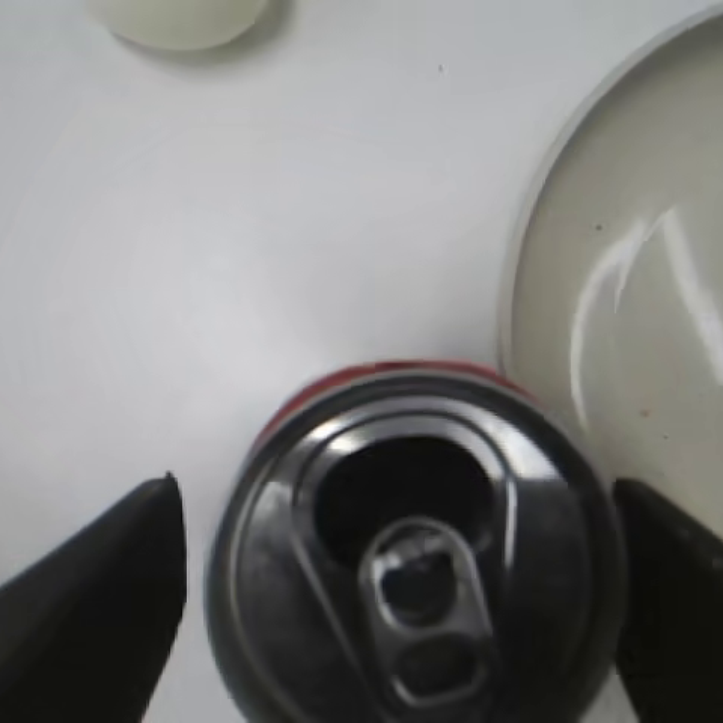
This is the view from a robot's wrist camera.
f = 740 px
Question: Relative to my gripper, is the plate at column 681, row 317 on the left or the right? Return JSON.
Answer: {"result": "right"}

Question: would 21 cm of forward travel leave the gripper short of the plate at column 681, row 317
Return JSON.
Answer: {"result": false}

